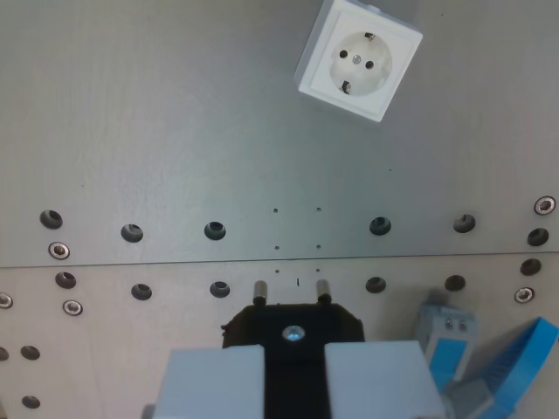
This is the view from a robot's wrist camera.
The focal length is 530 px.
Input: At which pixel can you see a white socket, and how far away, in cm? If it isn't there, say none.
Output: x=358, y=59, 35 centimetres
Input: Pixel x=122, y=113: more than 20 centimetres from the lens or not? Answer yes or no.
Output: yes
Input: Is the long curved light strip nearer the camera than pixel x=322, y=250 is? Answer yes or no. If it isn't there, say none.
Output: none
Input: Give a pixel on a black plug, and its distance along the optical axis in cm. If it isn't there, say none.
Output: none
Input: If you stretched a string from pixel x=449, y=120 straight to pixel x=131, y=136, how long would it be? No need to be exact. Tell me briefly.
Output: About 24 centimetres, straight-line.
